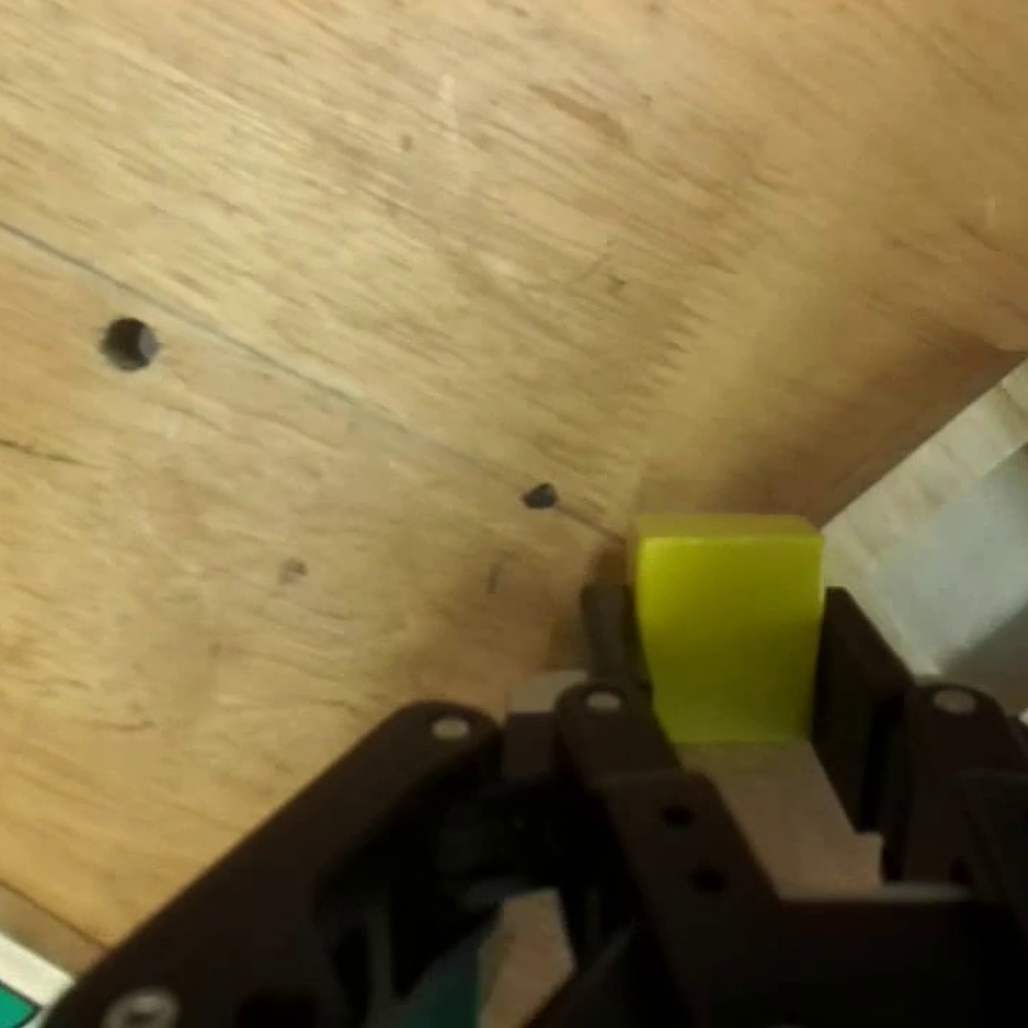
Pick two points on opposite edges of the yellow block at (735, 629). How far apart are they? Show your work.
True span ≈ 2.7 cm
Edge pixels: (638, 629), (818, 629)
Span in the image = 818 − 638 = 180 px
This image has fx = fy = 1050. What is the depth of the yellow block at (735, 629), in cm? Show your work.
Distance from the camera = focal length × true span / span in the image = 1050 × 2.7 / 180 = 15.8 cm
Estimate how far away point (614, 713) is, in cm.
12.5
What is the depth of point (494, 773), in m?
0.119
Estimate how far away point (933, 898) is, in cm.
9.7
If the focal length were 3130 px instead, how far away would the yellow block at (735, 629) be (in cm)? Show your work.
Distance from the camera = focal length × true span / span in the image = 3130 × 2.7 / 180 = 47.0 cm
